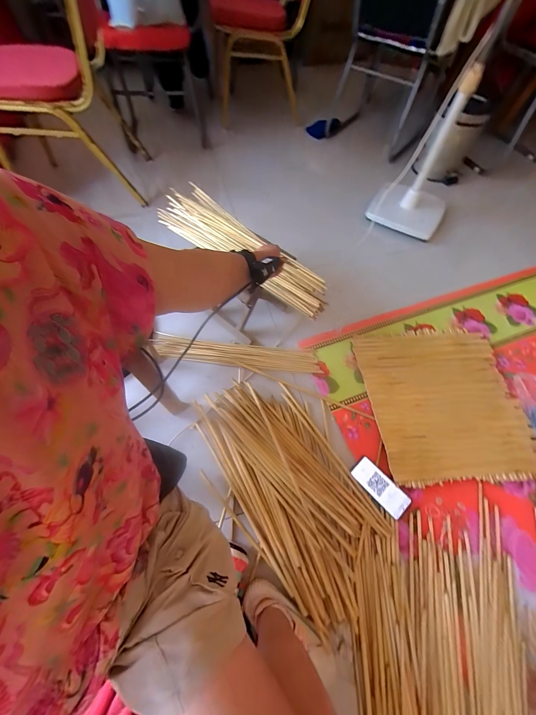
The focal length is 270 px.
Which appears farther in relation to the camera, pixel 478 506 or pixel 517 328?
pixel 517 328

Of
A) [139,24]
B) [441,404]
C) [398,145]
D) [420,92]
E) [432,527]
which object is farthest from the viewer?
[398,145]

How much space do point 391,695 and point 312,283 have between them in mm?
961

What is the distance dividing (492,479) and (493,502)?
2.35 inches

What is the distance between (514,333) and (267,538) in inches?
45.37

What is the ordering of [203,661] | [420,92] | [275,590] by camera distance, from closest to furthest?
[203,661] → [275,590] → [420,92]

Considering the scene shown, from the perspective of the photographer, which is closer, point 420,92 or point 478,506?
point 478,506

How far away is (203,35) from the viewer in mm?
1338

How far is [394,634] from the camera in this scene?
0.603 metres

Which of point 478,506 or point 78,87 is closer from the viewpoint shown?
point 478,506

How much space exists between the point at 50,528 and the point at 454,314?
1260 mm

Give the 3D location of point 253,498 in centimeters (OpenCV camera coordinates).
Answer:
(-3.8, 37.8, 71.5)

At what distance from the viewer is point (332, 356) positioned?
946mm

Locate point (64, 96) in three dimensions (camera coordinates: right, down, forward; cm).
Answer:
(-71.2, -90.9, 92.8)

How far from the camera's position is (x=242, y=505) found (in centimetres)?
71.3

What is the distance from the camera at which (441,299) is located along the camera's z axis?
1.103 meters

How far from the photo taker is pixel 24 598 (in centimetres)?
19.4

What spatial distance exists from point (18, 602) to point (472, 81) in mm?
1533

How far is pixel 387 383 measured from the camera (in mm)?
894

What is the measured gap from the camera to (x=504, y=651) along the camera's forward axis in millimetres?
591

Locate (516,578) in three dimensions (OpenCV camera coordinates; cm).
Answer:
(64.6, 57.2, 69.0)

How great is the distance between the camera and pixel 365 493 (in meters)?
0.739

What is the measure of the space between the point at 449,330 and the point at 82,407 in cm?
116.0
